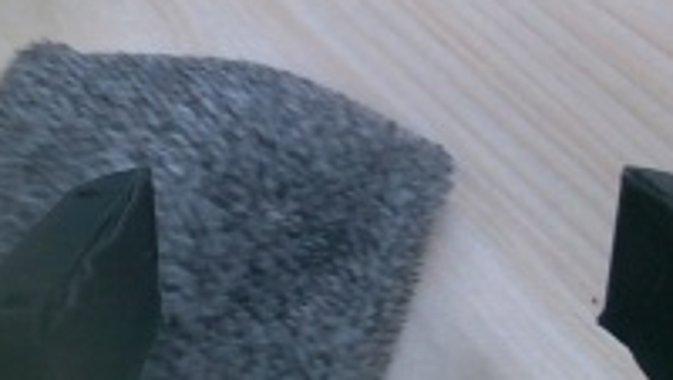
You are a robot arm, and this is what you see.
What's the camera's distance to the surface at (651, 18)? Tell me briefly.
18.3 cm from the camera.
Estimate the distance between the camera and the cloth at (200, 307). Tell me briefly.
13.2 cm from the camera.
In the actual world, the cloth at (200, 307) is how far from the surface at (58, 109)? Tell me briefly.
About 5.1 cm, straight-line.
